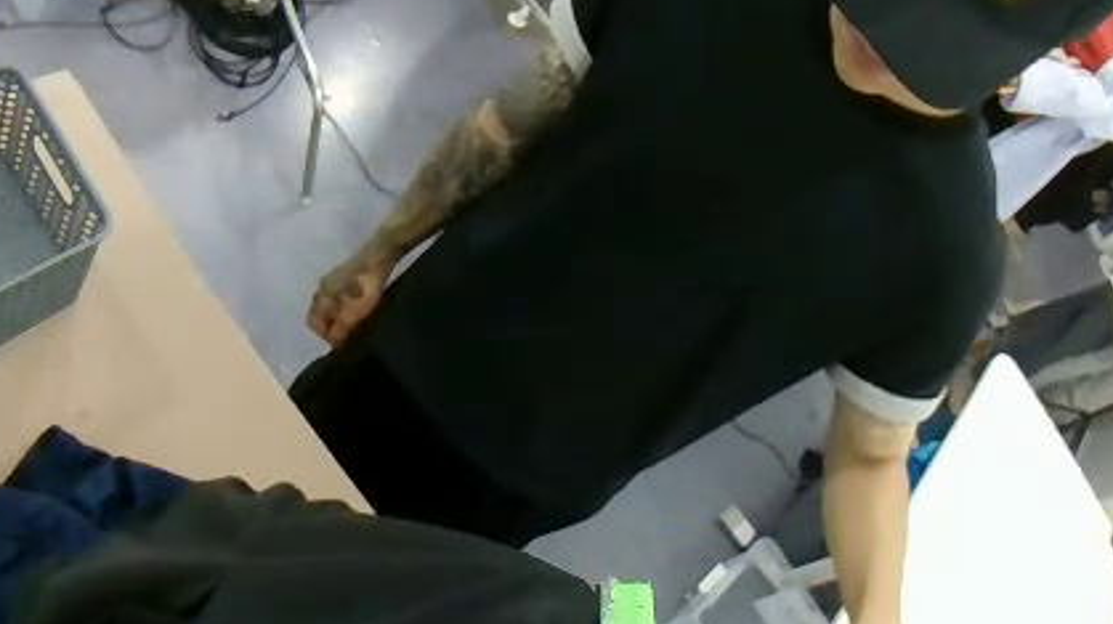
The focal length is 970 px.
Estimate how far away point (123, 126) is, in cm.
184.5
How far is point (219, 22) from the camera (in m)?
2.076
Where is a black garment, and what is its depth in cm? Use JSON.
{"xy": [729, 224], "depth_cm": 77.2}
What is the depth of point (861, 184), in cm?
72.4
